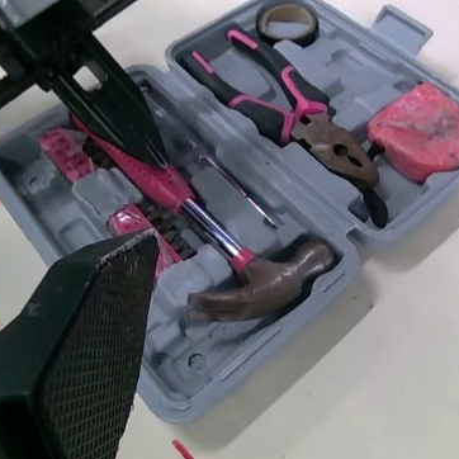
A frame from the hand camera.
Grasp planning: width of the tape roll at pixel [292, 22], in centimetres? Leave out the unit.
4.5
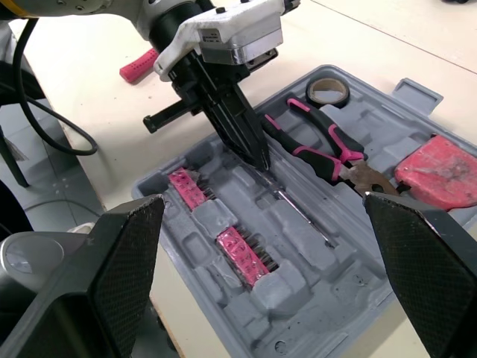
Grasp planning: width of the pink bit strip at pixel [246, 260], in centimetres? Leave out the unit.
1.7
